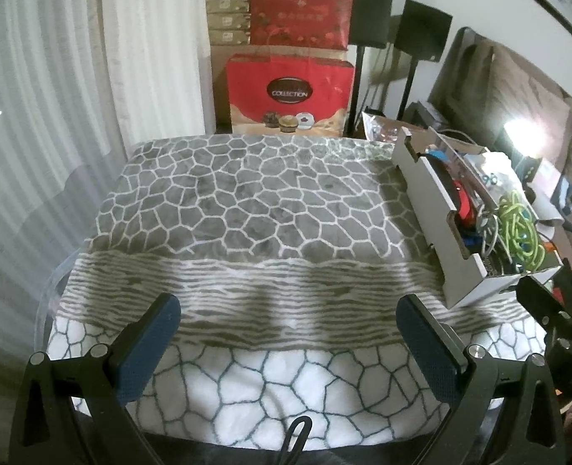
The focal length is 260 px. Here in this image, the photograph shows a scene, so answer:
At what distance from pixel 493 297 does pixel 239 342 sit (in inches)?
9.96

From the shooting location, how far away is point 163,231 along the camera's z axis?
0.263m

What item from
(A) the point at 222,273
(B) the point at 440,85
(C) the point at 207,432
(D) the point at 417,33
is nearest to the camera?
(C) the point at 207,432

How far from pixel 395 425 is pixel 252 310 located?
6.13 inches

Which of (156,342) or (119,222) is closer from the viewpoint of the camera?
(156,342)

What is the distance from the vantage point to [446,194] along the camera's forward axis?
0.753 ft

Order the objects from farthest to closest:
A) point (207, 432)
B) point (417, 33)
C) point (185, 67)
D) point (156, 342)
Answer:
point (417, 33), point (185, 67), point (207, 432), point (156, 342)

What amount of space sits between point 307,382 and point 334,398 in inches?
0.97

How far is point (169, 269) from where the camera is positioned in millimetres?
233

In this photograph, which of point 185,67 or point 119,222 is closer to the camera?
point 119,222

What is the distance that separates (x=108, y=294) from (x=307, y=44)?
70.9cm

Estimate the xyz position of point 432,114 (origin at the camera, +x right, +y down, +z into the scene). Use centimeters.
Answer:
(57.2, -45.3, 81.4)

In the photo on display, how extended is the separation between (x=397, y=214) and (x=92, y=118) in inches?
18.92

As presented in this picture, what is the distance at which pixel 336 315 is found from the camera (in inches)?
8.34

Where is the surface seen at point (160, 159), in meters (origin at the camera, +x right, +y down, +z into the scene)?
(-0.189, -0.109, 0.346)

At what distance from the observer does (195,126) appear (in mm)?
537

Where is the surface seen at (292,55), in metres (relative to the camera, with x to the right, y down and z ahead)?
(0.017, -0.462, 0.564)

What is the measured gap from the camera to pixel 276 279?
0.765ft

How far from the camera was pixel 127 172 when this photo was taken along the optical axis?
325 millimetres

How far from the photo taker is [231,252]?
25.0cm

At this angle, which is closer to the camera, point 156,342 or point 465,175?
point 156,342

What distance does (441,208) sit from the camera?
231 millimetres

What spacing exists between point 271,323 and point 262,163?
0.217 m
